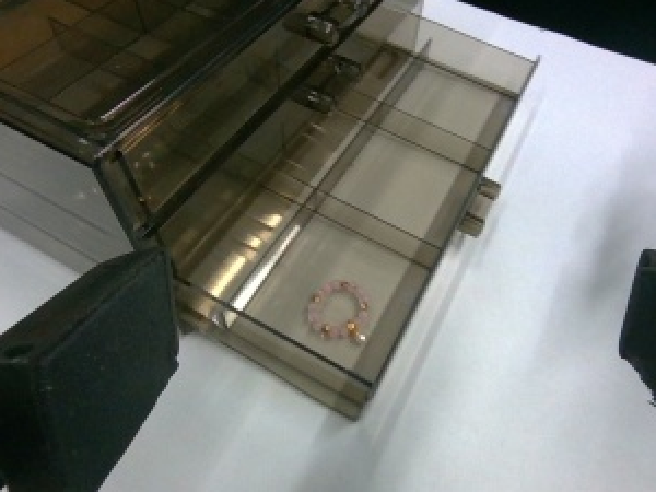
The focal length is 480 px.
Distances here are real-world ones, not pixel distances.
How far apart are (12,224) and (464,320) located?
0.199m

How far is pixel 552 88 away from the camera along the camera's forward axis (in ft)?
0.977

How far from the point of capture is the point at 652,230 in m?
0.238

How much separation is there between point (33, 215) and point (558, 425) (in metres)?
0.216

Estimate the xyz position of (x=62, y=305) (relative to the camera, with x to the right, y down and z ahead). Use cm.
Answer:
(-3.7, 0.8, 6.9)

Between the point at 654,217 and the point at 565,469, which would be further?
the point at 654,217

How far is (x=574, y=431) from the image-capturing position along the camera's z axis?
0.599ft

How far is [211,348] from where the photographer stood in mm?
199

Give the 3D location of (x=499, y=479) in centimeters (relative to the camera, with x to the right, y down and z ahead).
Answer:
(6.4, 8.8, 17.3)

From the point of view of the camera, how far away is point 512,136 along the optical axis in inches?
10.75

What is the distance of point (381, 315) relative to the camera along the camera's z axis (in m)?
0.208

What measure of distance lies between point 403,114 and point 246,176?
12.8 cm

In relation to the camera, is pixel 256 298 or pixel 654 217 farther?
pixel 654 217

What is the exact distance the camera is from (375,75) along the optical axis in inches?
11.56

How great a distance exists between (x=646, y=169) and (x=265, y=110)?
22.2 cm

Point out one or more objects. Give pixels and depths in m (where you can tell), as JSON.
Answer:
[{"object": "open drawer", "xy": [361, 224], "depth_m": 0.234}, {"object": "bead bracelet", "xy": [337, 313]}]

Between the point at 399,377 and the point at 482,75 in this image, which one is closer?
the point at 399,377

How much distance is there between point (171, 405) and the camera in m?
0.186
